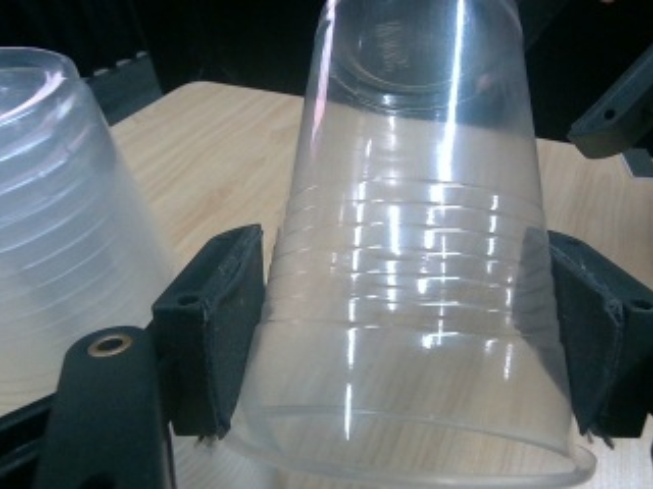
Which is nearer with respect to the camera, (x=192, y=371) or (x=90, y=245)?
(x=192, y=371)

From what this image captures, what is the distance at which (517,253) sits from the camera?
7.5cm

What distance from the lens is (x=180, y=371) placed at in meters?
0.07

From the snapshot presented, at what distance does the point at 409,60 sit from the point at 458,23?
0.038 feet

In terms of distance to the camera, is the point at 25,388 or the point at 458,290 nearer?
the point at 458,290

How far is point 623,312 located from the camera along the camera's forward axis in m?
0.06

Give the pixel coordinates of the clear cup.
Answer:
(419, 253)

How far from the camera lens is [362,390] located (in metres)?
0.07

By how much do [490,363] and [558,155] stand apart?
0.38m

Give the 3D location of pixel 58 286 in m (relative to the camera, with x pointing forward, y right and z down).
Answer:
(0.092, -0.054, 0.008)

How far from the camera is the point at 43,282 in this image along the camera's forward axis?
9.0 centimetres

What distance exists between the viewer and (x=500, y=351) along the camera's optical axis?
0.07 meters

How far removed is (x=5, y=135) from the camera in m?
0.08

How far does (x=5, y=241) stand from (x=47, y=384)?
3.7 centimetres

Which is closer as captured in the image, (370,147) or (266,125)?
(370,147)

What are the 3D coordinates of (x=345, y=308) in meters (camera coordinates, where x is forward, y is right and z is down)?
(0.072, 0.003, 0.010)

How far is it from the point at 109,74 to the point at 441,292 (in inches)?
103.59

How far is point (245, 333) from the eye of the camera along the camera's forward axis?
3.43 inches
